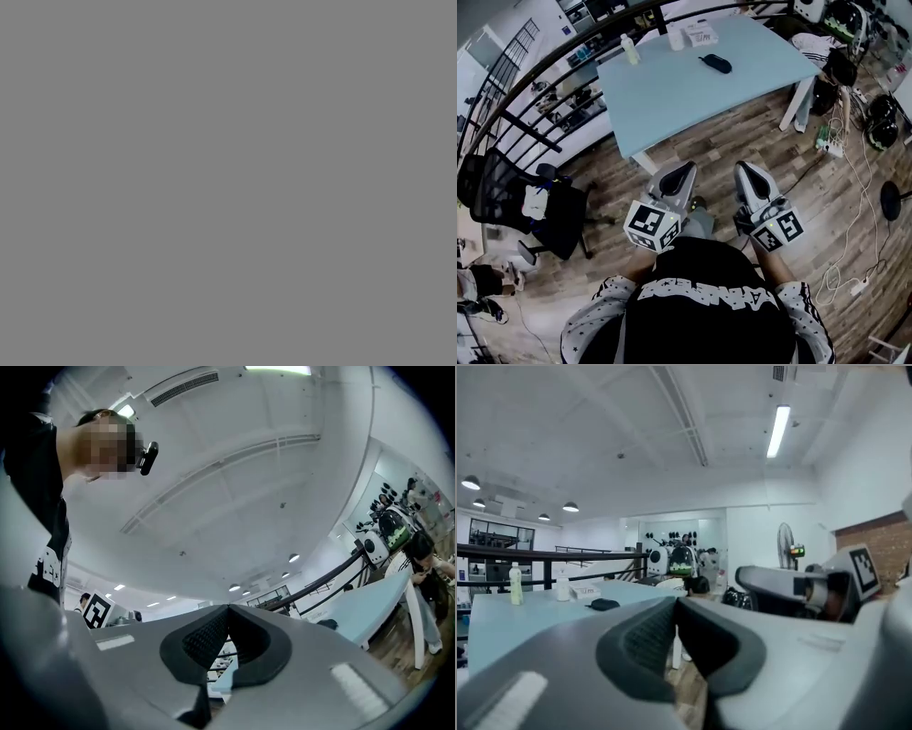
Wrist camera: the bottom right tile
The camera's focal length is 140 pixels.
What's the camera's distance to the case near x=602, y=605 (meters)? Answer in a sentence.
Along the camera's viewing axis, the case near x=602, y=605 is 0.666 m out.
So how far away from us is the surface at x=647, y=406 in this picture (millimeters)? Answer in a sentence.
The surface at x=647, y=406 is at a depth of 1721 mm.
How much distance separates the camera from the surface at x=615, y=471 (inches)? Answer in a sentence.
The surface at x=615, y=471 appears at a camera distance of 152.4 in.
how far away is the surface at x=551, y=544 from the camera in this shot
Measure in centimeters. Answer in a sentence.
The surface at x=551, y=544 sits 522.0 cm from the camera.
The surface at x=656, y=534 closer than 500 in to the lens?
yes
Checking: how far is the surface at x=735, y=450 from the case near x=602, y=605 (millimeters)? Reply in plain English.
Straight-line distance, the surface at x=735, y=450 to the case near x=602, y=605: 4067 mm.
